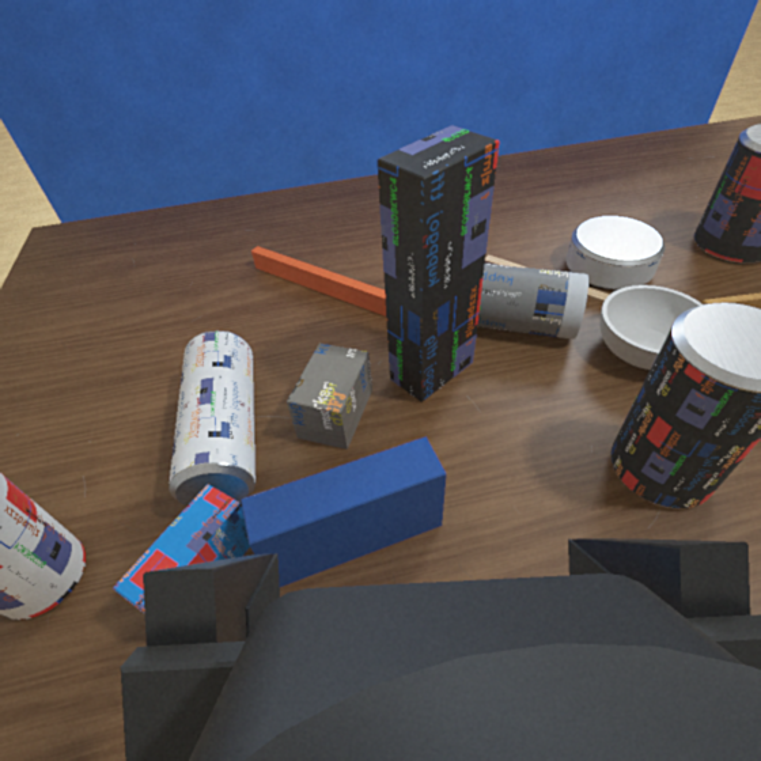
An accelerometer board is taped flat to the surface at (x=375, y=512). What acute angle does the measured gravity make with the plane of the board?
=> 0°
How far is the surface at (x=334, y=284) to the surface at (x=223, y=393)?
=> 18.3 cm
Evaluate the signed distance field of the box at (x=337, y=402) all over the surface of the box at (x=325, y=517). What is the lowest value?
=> 5.3 cm
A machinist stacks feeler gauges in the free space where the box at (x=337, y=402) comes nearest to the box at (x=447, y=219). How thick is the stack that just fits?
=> 1.8 cm
